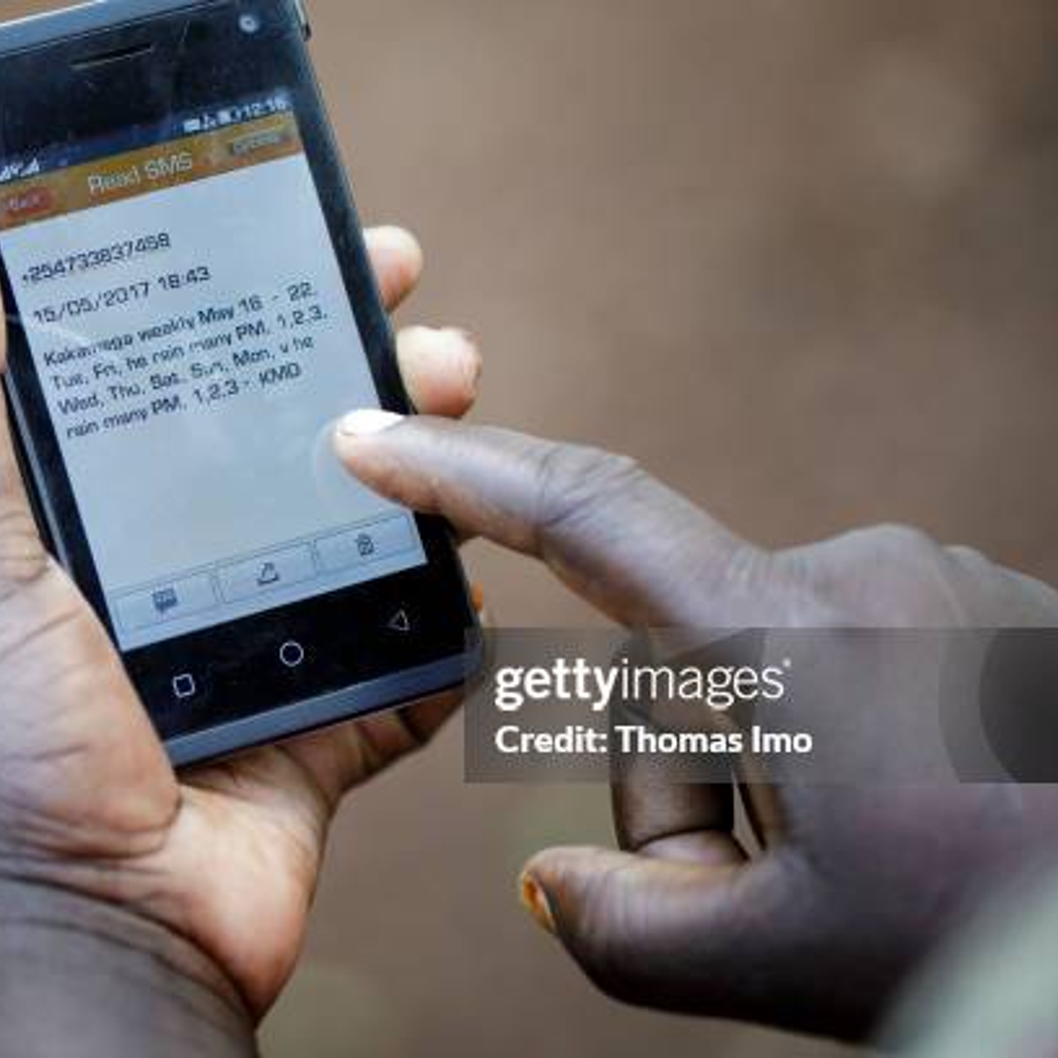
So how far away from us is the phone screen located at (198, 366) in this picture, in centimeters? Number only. 37.2
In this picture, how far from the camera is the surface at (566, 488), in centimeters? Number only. 33.6
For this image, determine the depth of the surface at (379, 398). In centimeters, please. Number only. 37.4
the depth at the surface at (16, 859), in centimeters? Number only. 34.6
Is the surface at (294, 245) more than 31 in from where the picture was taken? No
